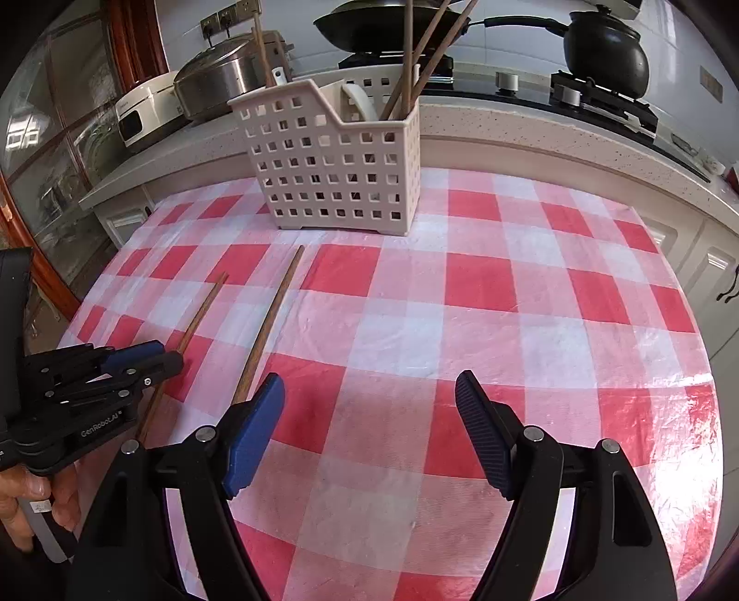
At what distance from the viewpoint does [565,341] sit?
16.7 cm

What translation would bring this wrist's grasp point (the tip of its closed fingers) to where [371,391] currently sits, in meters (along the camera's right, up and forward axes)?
(-0.001, -0.015, 0.037)

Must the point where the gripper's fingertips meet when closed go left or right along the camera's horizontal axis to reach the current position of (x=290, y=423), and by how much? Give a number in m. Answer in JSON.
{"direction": "left", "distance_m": 0.050}

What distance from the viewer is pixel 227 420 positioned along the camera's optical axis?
0.079 metres

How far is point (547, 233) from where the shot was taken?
0.795 feet

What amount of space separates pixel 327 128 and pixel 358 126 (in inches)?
1.01

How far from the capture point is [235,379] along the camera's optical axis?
0.179 metres

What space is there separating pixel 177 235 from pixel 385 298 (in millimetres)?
322

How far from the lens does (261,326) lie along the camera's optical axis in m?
0.202

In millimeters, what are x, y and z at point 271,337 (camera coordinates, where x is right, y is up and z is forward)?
(-73, -23, 198)

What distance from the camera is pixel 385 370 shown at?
173mm

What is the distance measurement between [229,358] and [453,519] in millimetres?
181

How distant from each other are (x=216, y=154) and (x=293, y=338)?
1.148ft

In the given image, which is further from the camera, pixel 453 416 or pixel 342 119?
pixel 342 119

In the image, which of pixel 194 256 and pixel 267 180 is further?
pixel 194 256

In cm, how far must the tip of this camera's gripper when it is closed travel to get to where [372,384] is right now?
4.1

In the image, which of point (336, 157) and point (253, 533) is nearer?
point (253, 533)

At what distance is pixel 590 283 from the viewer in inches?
7.72

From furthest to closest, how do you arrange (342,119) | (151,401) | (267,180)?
(267,180) > (342,119) > (151,401)

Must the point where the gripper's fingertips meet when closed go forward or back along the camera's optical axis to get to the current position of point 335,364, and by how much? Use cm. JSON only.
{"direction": "forward", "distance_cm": 5.1}

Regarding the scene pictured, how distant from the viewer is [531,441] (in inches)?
2.62

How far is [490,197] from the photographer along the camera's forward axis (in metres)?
0.288

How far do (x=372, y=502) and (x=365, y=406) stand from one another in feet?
0.188

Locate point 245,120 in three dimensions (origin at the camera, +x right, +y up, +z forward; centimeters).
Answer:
(-10.6, 15.7, 18.7)

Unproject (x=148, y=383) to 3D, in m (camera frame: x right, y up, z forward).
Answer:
(-0.147, -0.051, 0.140)

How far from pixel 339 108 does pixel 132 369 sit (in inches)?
10.32

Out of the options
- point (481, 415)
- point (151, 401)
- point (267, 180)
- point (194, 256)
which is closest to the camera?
point (481, 415)
